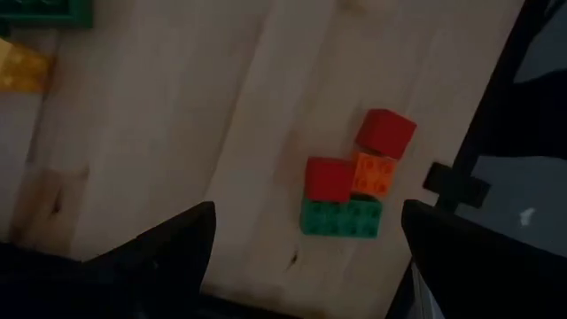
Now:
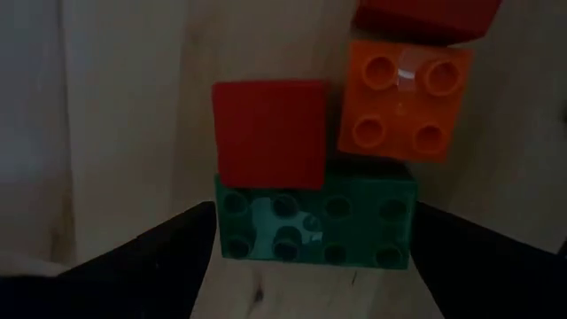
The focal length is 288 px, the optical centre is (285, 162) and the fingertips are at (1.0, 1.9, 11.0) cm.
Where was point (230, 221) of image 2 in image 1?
[315, 217]
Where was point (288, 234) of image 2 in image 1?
[337, 223]
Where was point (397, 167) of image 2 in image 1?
[367, 198]
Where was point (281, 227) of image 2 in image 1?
[335, 220]
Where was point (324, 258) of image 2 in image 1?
[349, 233]
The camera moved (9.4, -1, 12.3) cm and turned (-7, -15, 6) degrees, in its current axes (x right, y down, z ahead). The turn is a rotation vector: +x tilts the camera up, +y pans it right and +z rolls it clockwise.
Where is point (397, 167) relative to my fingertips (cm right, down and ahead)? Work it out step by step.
In image 1: (367, 198)
Lens distortion: small
With the camera's turn undone = (367, 198) rotated by (7, 15, -6) degrees = (458, 151)
Disparity in x = 458 - 397 = 61 px
Pixels from centre = 458 - 285 = 173 px
Depth = (focal length * move right - pixels from centre * move ahead) / disparity = (288 * 9.4 - 173 * 12.3) / 61 = (2707.2 - 2127.9) / 61 = 579.3 / 61 = 9.5 cm
Right of the camera = (x - centre x) * depth / focal length = (397 - 285) * 9.5 / 288 = 3.7 cm
Down from the camera = (y - centre y) * depth / focal length = (167 - 162) * 9.5 / 288 = 0.2 cm
Offset = (right, down, depth) - fingertips = (3.7, 0.2, 9.5) - (1.0, 1.9, 11.0) = (2.7, -1.7, -1.5) cm
Between the fingers? no
